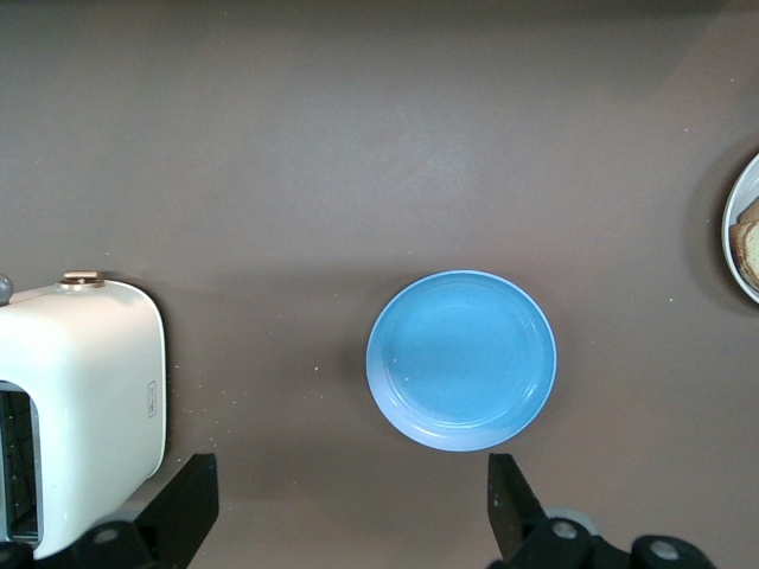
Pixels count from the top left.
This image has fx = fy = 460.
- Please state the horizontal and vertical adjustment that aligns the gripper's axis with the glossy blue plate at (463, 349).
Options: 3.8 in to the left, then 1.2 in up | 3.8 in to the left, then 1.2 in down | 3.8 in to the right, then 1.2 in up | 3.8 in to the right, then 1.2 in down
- 3.8 in to the right, then 1.2 in down
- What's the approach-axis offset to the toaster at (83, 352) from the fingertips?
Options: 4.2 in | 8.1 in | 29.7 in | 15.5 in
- 8.1 in
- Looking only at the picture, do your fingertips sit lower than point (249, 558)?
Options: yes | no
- no
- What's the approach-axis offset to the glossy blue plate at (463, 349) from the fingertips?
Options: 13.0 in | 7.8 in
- 13.0 in
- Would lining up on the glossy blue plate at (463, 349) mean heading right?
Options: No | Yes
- Yes
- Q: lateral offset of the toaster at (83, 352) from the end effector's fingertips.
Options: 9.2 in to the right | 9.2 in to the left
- 9.2 in to the left
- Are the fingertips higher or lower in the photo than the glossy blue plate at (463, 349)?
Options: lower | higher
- lower
